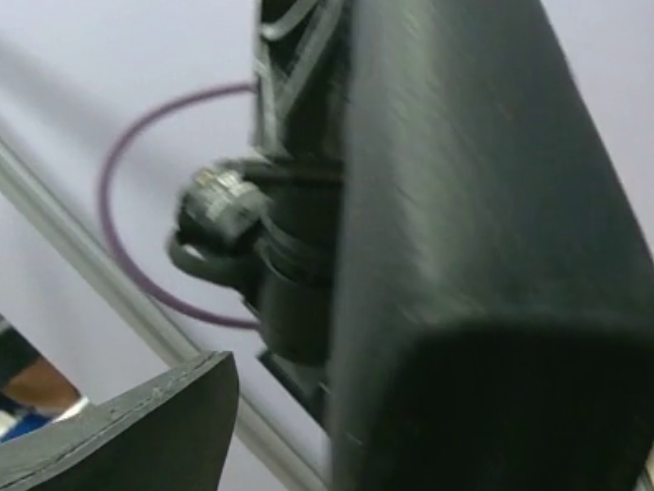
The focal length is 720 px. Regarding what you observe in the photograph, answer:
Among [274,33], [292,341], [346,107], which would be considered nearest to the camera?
[346,107]

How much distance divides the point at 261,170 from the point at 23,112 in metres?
0.56

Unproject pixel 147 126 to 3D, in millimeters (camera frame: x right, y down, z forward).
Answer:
(-169, -115, 729)

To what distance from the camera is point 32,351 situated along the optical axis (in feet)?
3.79

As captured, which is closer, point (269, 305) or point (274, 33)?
point (274, 33)

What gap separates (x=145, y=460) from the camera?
10.9cm

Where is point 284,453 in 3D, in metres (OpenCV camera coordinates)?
(-0.042, 0.221, 0.778)

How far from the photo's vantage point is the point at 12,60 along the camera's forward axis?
74.2 centimetres

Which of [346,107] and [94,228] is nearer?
[346,107]

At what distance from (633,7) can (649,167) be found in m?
0.15

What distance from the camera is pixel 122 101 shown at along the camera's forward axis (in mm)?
729

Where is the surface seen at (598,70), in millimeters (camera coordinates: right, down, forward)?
(249, -162, 627)

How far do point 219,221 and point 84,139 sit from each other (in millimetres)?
433

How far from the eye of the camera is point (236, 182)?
0.38 meters

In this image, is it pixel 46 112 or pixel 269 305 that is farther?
pixel 46 112

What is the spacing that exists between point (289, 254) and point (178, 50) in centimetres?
44.5

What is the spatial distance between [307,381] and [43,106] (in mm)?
504

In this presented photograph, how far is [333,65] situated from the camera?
0.24m

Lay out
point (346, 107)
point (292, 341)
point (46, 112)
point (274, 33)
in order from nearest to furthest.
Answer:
point (346, 107) < point (274, 33) < point (292, 341) < point (46, 112)

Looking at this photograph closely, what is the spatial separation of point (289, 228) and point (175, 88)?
448mm

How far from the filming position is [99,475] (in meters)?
0.10

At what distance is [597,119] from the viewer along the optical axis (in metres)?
0.64

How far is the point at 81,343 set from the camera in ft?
3.40
